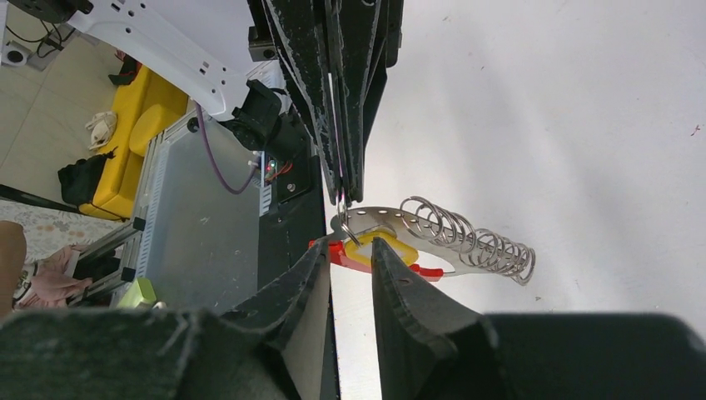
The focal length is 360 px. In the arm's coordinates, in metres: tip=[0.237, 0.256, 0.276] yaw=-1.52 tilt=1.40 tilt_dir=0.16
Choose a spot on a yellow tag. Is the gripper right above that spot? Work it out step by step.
Yellow tag: pixel (359, 254)
Spot straight below the gripper: (500, 330)
Offset right in the picture ≈ -0.008 m
Offset up in the picture ≈ 0.004 m
Picture right, in the arm's axes = (cos(yaw), sin(yaw)) = (cos(-1.52), sin(-1.52)) = (0.051, -0.999)
Picture up, in the arm's axes = (-sin(yaw), cos(yaw)) = (0.999, 0.051)
Move = offset right × picture right + offset up × picture up = -0.008 × (0.051, -0.999) + 0.004 × (0.999, 0.051) = (0.004, 0.008) m
Goal = tip + move = (0.237, 0.256) + (0.004, 0.008) = (0.241, 0.264) m
Length of the move = √(0.004² + 0.008²) = 0.009 m
Lined up (within 0.02 m)? 0.009 < 0.02, so yes
